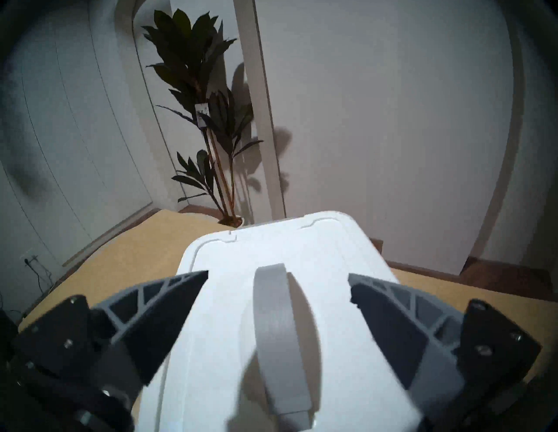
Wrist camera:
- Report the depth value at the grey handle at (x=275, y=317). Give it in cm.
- Approximately 12.6 centimeters
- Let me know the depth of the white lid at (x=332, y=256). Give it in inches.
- Approximately 8.6 inches
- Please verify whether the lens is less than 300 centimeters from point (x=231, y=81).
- Yes
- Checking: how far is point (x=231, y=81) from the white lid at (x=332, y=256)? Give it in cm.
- Approximately 131.4 centimeters
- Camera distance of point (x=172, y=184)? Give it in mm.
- Approximately 2281 millimeters
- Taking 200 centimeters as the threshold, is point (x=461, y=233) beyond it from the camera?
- No
